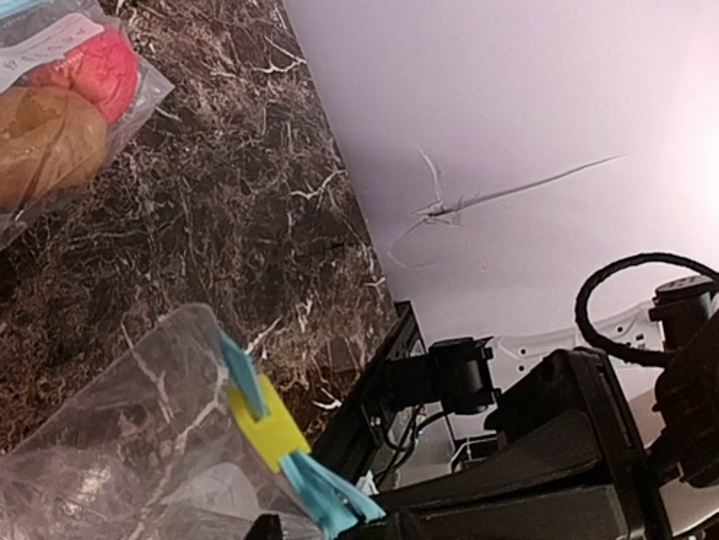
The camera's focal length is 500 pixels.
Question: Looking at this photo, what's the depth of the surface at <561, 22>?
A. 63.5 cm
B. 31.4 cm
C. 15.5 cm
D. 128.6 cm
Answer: A. 63.5 cm

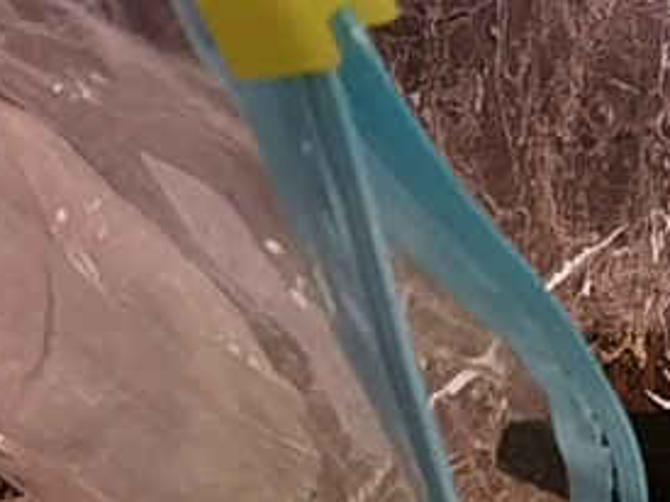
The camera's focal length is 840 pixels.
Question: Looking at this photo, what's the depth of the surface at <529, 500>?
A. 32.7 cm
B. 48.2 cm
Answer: A. 32.7 cm

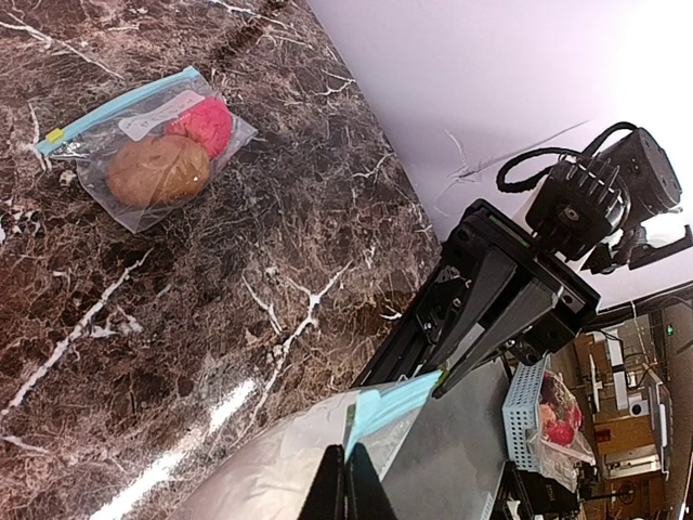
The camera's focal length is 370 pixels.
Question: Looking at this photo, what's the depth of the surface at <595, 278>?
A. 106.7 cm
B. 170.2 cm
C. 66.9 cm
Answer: C. 66.9 cm

